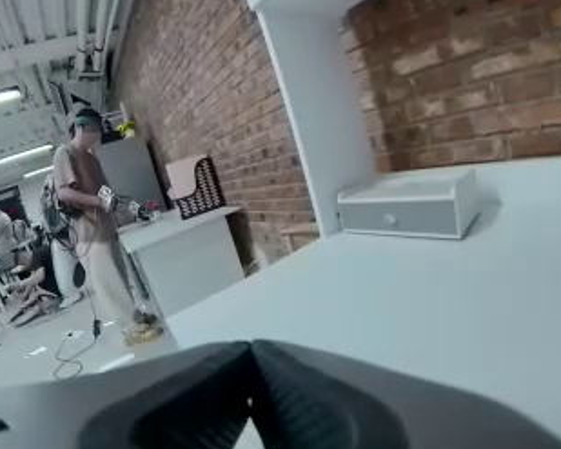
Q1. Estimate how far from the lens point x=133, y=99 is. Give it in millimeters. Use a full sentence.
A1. Point x=133, y=99 appears at a camera distance of 2365 mm.

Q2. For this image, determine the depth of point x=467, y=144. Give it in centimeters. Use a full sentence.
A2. The camera is separated from point x=467, y=144 by 55.6 cm.

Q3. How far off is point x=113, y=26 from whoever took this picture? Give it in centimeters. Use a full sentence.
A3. Point x=113, y=26 lies at roughly 186.3 cm from the camera.

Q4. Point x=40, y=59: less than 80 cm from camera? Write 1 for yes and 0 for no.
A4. 0

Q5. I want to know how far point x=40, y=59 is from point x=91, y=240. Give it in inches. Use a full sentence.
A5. The Euclidean distance from point x=40, y=59 to point x=91, y=240 measures 89.6 in.

